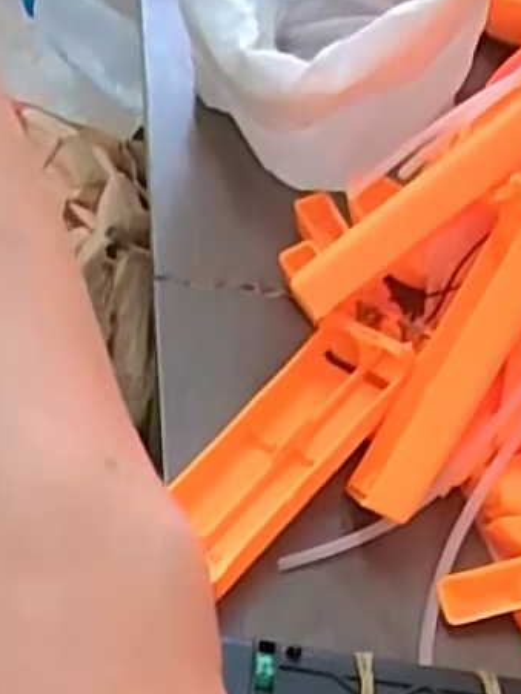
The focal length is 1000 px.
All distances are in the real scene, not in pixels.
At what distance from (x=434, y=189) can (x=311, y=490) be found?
93 millimetres

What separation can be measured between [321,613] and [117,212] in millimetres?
403

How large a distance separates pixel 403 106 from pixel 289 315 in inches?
3.30

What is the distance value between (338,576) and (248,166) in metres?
0.170

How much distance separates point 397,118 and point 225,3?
73mm

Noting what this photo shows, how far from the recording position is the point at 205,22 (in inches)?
15.02

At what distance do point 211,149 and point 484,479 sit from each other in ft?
0.584

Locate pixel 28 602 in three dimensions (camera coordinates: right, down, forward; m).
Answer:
(-0.032, 0.035, 0.132)

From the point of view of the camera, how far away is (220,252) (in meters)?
0.374

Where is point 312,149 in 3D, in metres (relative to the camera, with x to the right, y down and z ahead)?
(0.017, -0.067, 0.376)

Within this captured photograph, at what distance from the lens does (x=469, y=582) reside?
0.956ft

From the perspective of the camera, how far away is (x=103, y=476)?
15.4cm

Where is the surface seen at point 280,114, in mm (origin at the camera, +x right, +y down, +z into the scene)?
(5, -76, 362)

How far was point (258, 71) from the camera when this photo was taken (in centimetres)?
35.5

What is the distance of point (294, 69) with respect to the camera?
34.9 centimetres

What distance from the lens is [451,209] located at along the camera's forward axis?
12.21 inches

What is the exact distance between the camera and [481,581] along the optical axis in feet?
0.956

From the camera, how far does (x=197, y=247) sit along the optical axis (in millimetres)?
379
